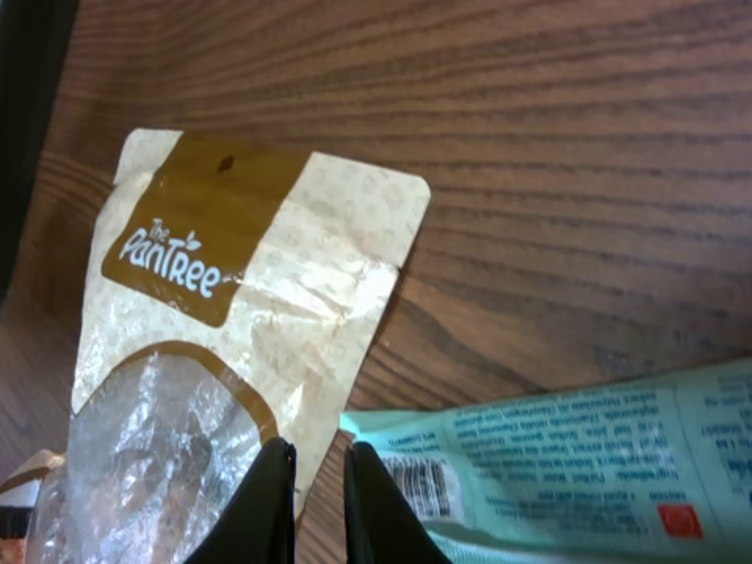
Using a camera frame where z increases straight out from the lens, is the z value of the small barcode at [406, 472] larger than that of the green packet at [674, 467]? Yes
For a person standing opposite the camera and facing it, which side of the small barcode at [406, 472] is the green packet at [674, 467] on from their point of view, right or left? Left
Which direction, right or left, should a viewer glance to move from the small barcode at [406, 472] over to the green packet at [674, 467] in this picture? Right
